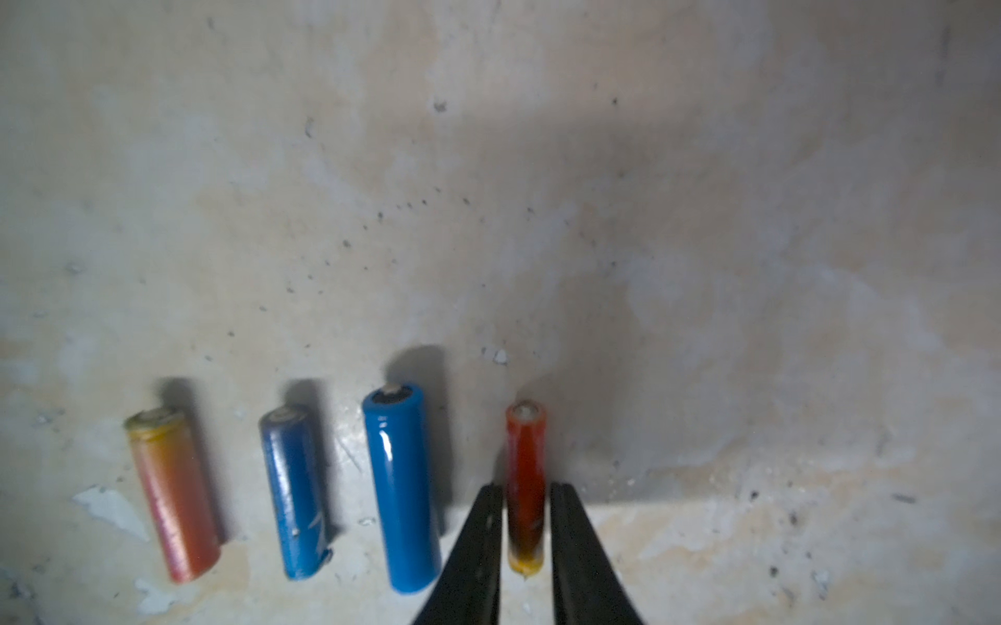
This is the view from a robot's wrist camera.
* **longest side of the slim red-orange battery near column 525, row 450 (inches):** 1.7
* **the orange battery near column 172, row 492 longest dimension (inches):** 1.7
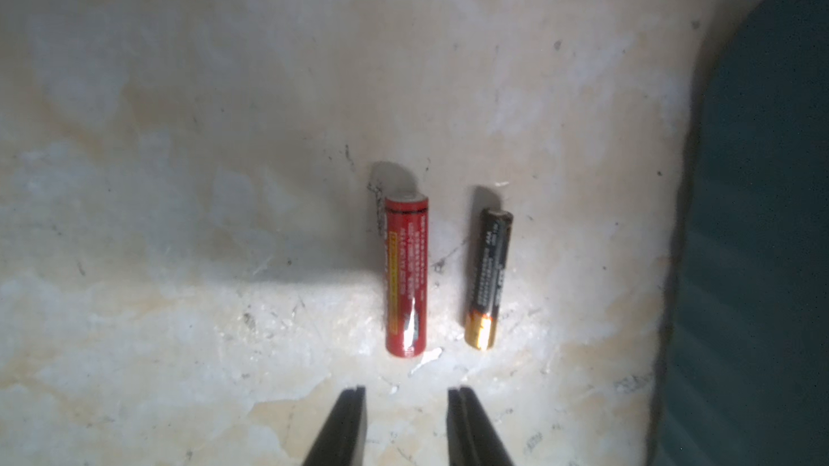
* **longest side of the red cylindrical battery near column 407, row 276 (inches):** 1.8
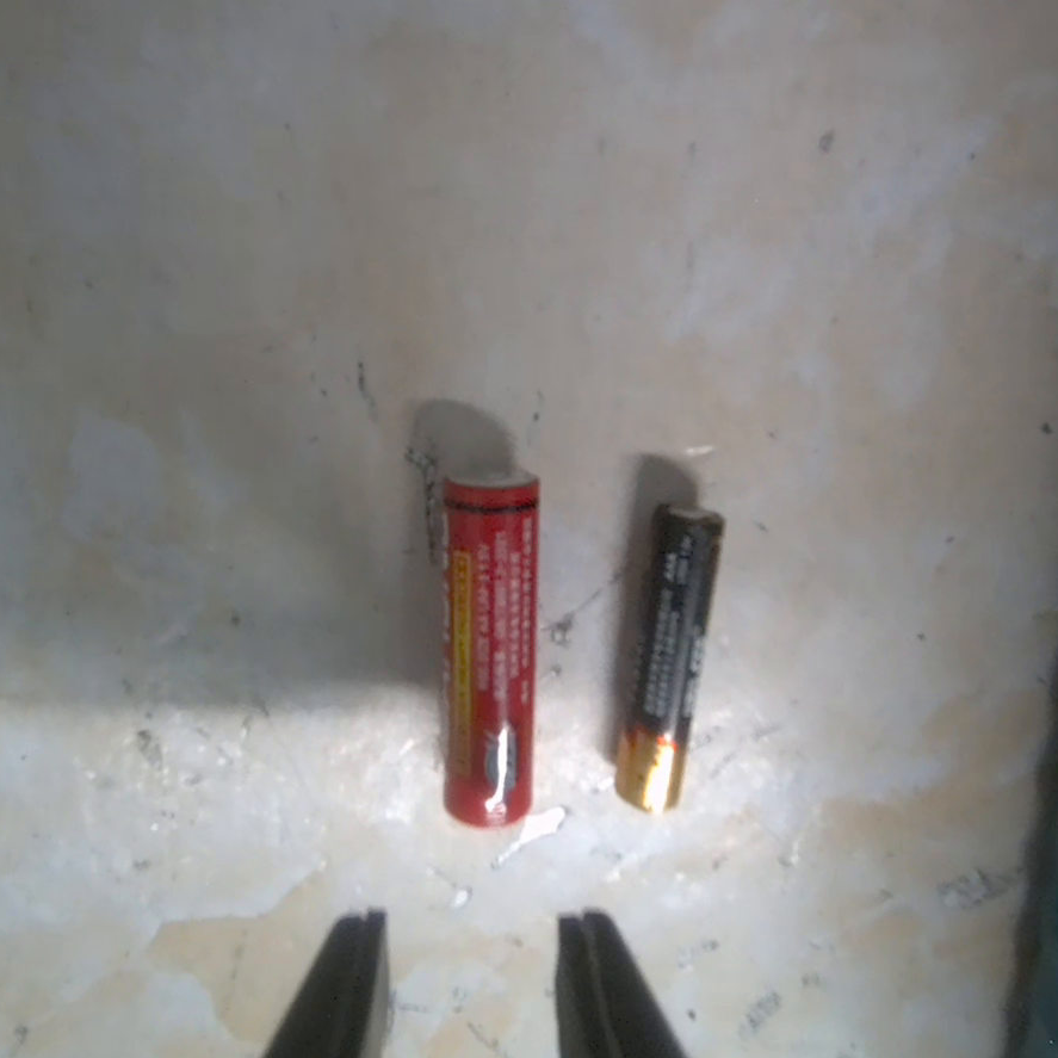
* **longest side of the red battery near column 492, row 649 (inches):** 1.8
